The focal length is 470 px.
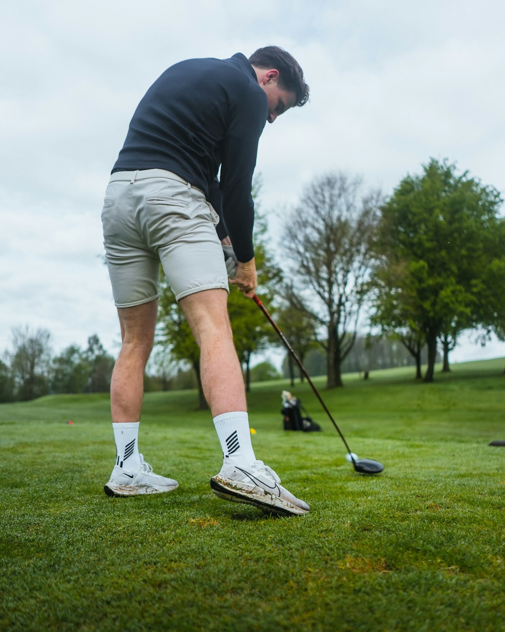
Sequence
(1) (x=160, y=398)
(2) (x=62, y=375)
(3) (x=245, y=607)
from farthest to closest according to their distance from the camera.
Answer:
1. (2) (x=62, y=375)
2. (1) (x=160, y=398)
3. (3) (x=245, y=607)

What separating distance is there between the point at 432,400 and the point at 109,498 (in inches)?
889

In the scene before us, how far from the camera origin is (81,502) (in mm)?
2203

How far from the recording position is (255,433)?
9.58 metres

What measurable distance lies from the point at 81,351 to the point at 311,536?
75589mm

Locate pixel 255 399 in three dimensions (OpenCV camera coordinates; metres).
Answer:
(0.21, 5.36, 30.23)

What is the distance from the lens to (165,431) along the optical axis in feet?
30.1

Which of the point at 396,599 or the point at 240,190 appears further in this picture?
the point at 240,190

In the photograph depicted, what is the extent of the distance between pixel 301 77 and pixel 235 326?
18.9 metres

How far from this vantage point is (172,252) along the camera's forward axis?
2.22 m

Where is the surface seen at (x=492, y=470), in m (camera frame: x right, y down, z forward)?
(1.71, 1.10, 3.34)

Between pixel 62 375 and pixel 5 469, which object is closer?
pixel 5 469

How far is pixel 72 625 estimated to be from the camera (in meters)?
1.02

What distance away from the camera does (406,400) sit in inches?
912

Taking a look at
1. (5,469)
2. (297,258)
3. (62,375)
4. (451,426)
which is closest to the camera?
(5,469)

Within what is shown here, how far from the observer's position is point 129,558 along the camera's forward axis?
1.39 meters

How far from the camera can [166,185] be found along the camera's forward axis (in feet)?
7.34

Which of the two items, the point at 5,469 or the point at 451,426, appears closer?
the point at 5,469

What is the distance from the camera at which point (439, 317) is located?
26.7m

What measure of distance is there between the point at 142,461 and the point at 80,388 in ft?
205

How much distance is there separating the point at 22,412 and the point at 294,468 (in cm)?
1923

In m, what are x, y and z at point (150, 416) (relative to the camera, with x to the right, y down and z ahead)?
(-4.71, 4.64, 21.58)

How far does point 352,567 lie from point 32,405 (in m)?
30.8
